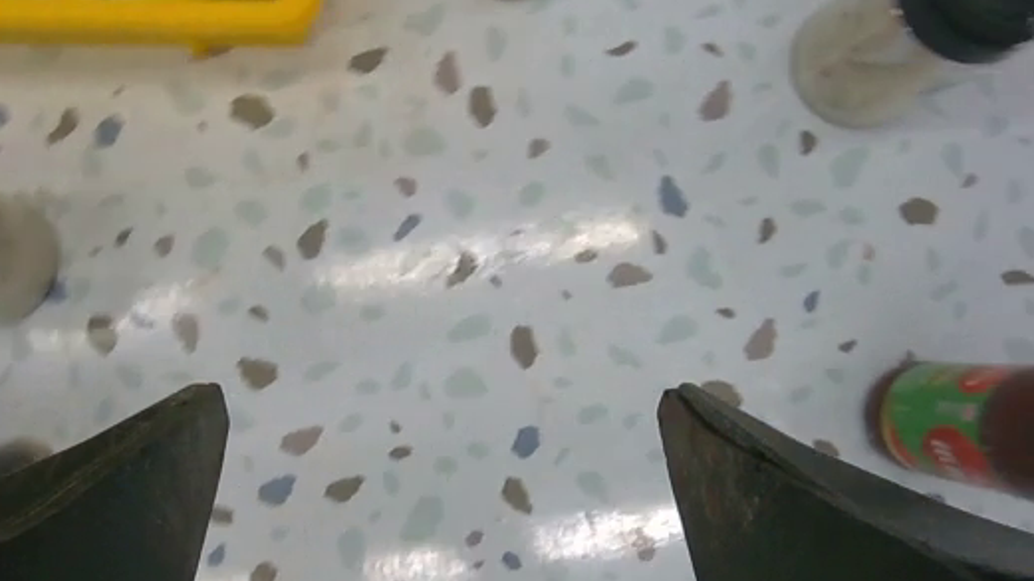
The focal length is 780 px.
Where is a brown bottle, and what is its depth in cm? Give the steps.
Pixel: (975, 425)
Edge pixels: (964, 481), (968, 364)
Size in pixels = √((968 - 964)² + (481 - 364)²) = 117 px
Actual size ≈ 4.8 cm
Distance = focal length × actual size / size in pixels = 780 × 4.8 / 117 = 32.0 cm
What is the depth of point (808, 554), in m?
0.088
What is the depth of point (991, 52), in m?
0.288
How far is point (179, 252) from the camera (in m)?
0.377
